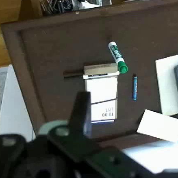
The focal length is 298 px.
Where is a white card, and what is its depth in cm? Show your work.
Location: (161, 126)
Opposite edges: (158, 138), (165, 115)
Size in the image = √((165 - 158)² + (138 - 115)²) = 24 px
Physical size ≈ 7.2 cm
Distance from the camera = focal length × physical size / size in the image = 298 × 7.2 / 24 = 89.4 cm
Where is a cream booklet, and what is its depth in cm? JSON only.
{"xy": [166, 87], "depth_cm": 79.6}
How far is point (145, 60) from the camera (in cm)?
74.8
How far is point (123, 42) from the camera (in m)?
0.711
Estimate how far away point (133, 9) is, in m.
0.659
